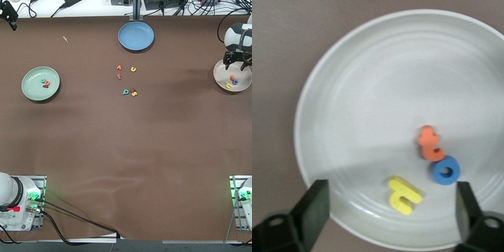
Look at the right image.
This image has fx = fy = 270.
Along the gripper's pointing direction, how far is the fingertip plane from the beige plate near column 396, row 85, in metres? Something like 0.068 m.
